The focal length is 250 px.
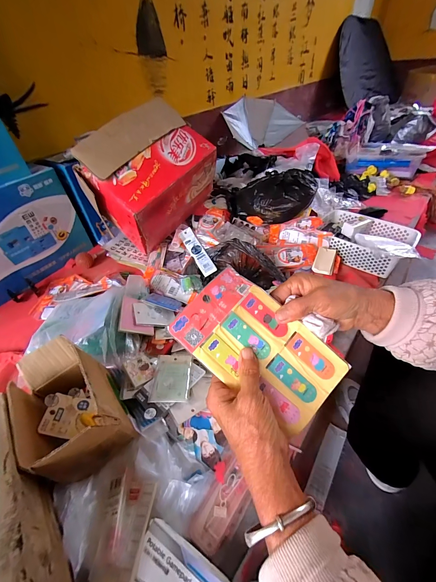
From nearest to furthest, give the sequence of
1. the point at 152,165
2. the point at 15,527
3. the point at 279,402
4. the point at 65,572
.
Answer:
the point at 279,402 < the point at 15,527 < the point at 65,572 < the point at 152,165

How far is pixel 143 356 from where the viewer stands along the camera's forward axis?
1.983 feet

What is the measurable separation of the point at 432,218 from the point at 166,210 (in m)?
1.38

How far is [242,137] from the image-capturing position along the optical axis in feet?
5.28

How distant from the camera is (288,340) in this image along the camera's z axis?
27.3 centimetres

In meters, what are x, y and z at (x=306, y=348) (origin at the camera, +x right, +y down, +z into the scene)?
(0.098, 0.063, 0.274)

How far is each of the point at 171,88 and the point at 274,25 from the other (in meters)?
1.06

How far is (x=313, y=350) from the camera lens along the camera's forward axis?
27.4 cm

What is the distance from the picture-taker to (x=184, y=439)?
48.9cm

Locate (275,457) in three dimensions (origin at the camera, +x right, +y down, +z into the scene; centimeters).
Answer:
(4.8, 14.0, 20.9)

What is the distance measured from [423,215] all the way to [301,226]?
0.64 m

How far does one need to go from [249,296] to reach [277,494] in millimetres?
177

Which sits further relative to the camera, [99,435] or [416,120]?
[416,120]

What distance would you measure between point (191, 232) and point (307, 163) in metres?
0.74

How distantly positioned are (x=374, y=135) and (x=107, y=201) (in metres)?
1.59

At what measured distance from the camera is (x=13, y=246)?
2.713 feet

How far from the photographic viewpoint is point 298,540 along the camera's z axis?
0.18 meters

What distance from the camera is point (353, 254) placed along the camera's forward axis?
79.7 cm

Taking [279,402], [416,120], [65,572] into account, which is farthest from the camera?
[416,120]

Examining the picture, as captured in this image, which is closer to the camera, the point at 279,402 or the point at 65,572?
the point at 279,402

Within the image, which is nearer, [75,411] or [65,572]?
[65,572]

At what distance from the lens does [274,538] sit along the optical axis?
182 mm

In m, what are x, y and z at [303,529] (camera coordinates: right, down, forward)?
(0.062, 0.175, 0.182)
